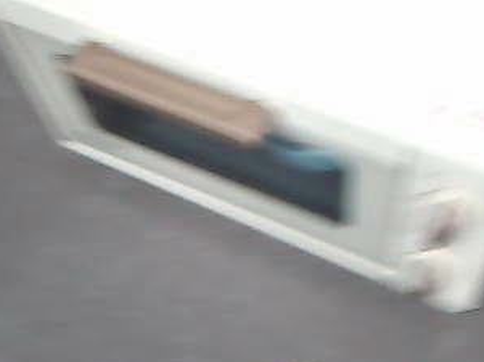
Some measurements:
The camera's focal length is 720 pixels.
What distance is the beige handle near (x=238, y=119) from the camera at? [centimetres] 40.2
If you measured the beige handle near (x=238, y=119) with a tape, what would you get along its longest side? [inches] 5.1
